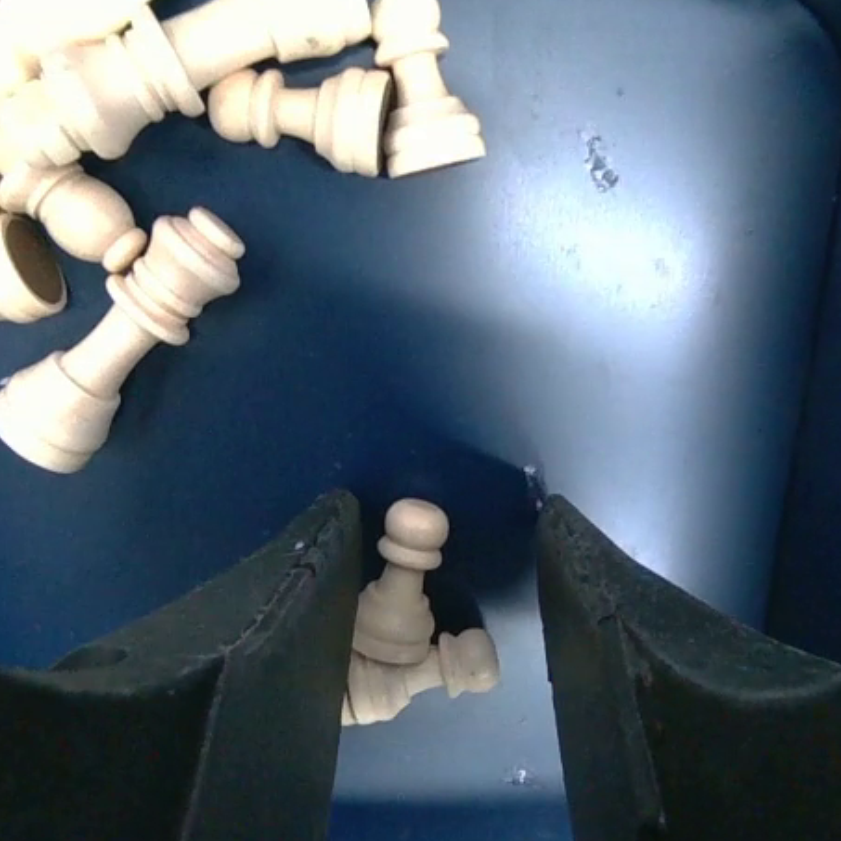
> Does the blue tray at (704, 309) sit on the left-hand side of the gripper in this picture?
No
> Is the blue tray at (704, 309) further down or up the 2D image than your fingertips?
Up
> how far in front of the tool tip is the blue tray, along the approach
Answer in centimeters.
2.6
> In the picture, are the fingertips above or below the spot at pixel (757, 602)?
Above
